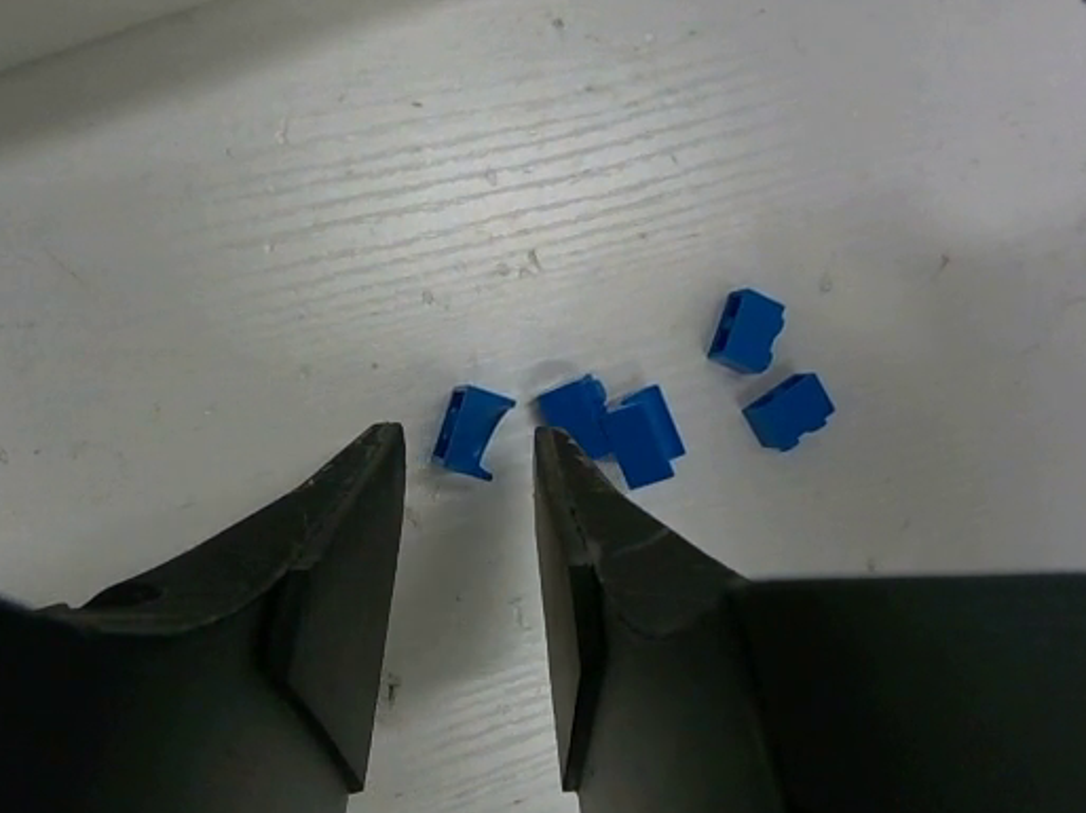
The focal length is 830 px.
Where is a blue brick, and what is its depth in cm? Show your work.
Location: (749, 330)
Edges: (735, 368), (761, 295)
Apparent size = √((761 − 735)² + (368 − 295)²) = 77 px
Real size ≈ 1.7 cm
Depth = focal length × real size ÷ apparent size = 830 × 1.7 ÷ 77 = 18.3 cm
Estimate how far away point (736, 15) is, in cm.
18.4
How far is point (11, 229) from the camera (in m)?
0.149
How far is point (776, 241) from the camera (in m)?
0.183
